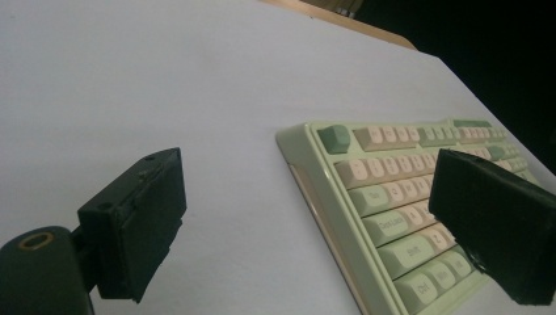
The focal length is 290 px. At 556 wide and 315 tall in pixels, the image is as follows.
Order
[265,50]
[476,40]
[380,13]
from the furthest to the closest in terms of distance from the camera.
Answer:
1. [380,13]
2. [476,40]
3. [265,50]

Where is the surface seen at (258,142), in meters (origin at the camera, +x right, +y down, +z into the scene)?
(-0.014, -0.011, 0.209)

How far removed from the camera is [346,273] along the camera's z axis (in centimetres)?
16.8

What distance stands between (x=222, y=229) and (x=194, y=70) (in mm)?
133

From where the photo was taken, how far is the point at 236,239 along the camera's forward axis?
154 millimetres

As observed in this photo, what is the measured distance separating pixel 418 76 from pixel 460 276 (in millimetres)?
402

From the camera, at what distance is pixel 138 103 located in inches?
7.01

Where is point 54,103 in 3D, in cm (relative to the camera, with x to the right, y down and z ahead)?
(-12.0, -3.0, 15.2)

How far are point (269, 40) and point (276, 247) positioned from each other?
0.24m

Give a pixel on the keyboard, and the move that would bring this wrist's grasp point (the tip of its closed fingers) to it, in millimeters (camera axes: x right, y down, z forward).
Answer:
(394, 202), offset (67, 28, 77)

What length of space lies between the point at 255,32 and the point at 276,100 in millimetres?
107

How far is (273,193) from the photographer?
18.5 centimetres

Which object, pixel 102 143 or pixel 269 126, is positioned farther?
pixel 269 126

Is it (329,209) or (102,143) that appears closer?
(102,143)

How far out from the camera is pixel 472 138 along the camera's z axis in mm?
321

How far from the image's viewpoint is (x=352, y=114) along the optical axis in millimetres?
300

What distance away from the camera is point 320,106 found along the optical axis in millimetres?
280

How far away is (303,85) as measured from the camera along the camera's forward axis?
28.8 cm
